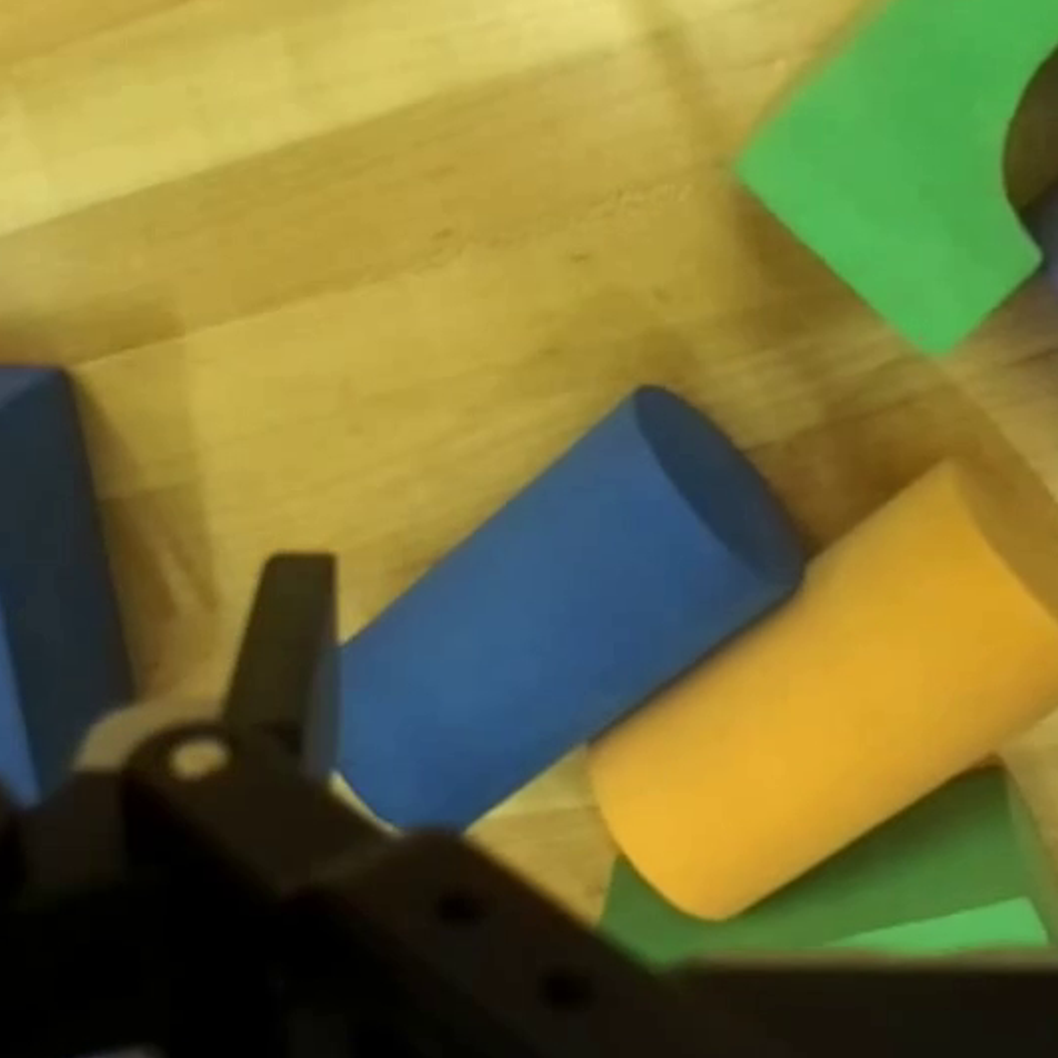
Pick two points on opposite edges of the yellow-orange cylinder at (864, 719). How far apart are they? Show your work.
Physical size ≈ 3.4 cm
Endpoints: (785, 605), (920, 798)
Size in pixels = √((920 - 785)² + (798 - 605)²) = 236 px
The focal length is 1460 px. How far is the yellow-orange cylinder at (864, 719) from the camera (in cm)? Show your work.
Depth = focal length × physical size / size in pixels = 1460 × 3.4 / 236 = 21.0 cm
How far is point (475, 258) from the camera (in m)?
0.244
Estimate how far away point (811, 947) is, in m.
0.213
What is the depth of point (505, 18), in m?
0.229
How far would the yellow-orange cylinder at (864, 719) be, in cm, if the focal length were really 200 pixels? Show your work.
Depth = focal length × physical size / size in pixels = 200 × 3.4 / 236 = 2.9 cm
